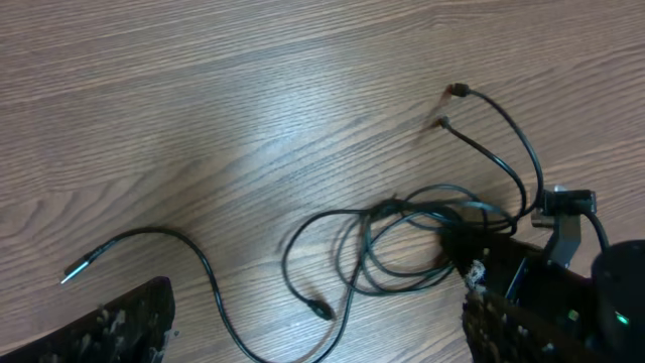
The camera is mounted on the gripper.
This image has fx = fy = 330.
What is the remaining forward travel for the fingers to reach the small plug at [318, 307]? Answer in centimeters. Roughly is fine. About 20 cm
